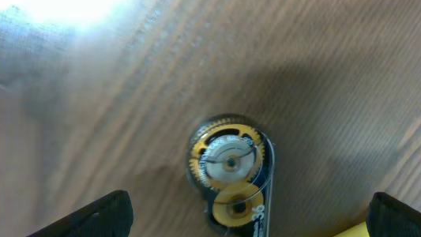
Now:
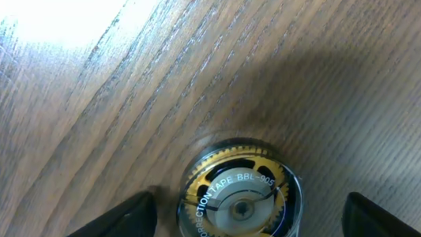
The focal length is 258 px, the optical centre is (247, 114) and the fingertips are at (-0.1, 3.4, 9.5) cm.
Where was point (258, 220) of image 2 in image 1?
[243, 171]
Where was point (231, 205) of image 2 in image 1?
[223, 159]
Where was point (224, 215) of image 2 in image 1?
[219, 167]
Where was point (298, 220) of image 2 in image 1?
[273, 173]
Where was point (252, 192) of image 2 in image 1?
[238, 149]
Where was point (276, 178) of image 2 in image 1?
[255, 140]
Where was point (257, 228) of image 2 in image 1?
[242, 178]
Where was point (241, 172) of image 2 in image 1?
[229, 135]
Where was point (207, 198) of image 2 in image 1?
[206, 154]
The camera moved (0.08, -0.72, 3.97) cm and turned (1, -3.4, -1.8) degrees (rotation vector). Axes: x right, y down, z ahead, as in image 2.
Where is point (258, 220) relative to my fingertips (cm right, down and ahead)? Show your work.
In image 1: (243, 171)
Lens distortion: small
With the camera's turn undone = (243, 171) rotated by (-1, 3.4, 1.8) degrees = (256, 176)
Shift in y = 176 - 220 = -44 px
Pixels from centre = 176 - 114 = 62 px
Depth = (focal length · move down - pixels from centre · move ahead) / shift = (258 · (-0.72) - 62 · 3.97) / (-44) = (-185.76 - 246.14) / (-44) = -431.9 / (-44) = 9.8 cm
Right of the camera = (x - centre x) · depth / focal length = (258 - 247) · 9.8 / 258 = 0.4 cm
Down from the camera = (y - centre y) · depth / focal length = (220 - 114) · 9.8 / 258 = 4.0 cm
Offset = (right, down, depth) - fingertips = (0.4, 4.0, 9.8) - (-0.1, 3.4, 9.5) = (0.5, 0.6, 0.3) cm
Would the fingertips close on that exact spot? yes
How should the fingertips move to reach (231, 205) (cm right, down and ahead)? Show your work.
In image 1: (223, 159)
Lens distortion: small
With the camera's turn undone = (223, 159) rotated by (-1, 3.4, 1.8) degrees = (237, 163)
Shift in y = 163 - 205 = -42 px
Pixels from centre = 163 - 114 = 49 px
Depth = (focal length · move down - pixels from centre · move ahead) / shift = (258 · (-0.72) - 49 · 3.97) / (-42) = (-185.76 - 194.53) / (-42) = -380.29 / (-42) = 9.1 cm
Right of the camera = (x - centre x) · depth / focal length = (231 - 247) · 9.1 / 258 = -0.6 cm
Down from the camera = (y - centre y) · depth / focal length = (205 - 114) · 9.1 / 258 = 3.2 cm
Offset = (right, down, depth) - fingertips = (-0.6, 3.2, 9.1) - (-0.1, 3.4, 9.5) = (-0.5, -0.2, -0.4) cm
Would the fingertips close on that exact spot? yes
